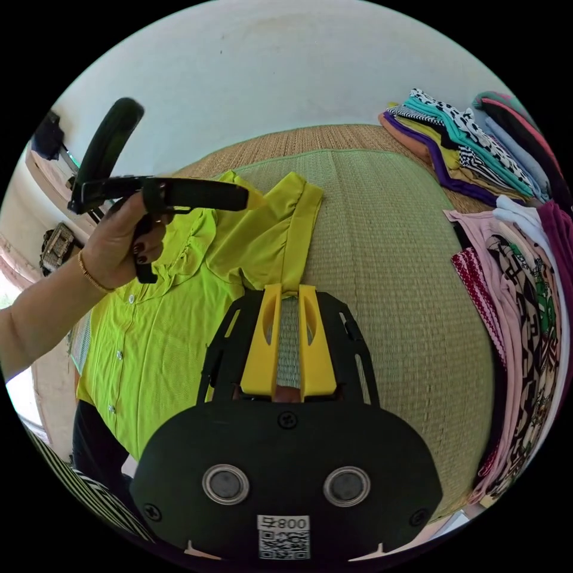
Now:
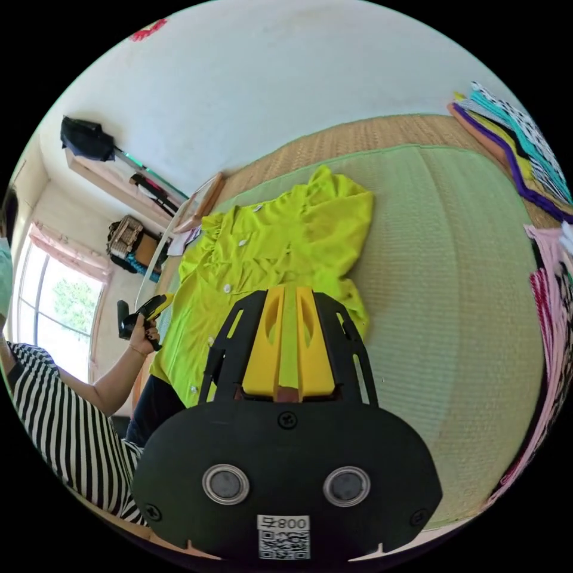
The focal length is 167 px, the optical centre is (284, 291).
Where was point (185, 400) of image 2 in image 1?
[107, 422]
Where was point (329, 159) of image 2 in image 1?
[244, 166]
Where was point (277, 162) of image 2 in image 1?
[199, 170]
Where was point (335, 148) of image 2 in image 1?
[253, 156]
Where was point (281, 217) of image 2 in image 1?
[187, 223]
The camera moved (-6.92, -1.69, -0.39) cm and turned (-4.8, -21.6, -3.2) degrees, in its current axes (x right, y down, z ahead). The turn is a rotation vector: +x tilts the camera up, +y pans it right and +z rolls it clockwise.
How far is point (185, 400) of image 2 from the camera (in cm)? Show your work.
Same point in image 1: (107, 422)
Lens distortion: too large to triangulate
Depth by eye ≈ 31.4 cm
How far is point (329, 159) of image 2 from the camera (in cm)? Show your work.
Same point in image 1: (244, 166)
Lens distortion: too large to triangulate
Depth by eye ≈ 35.0 cm
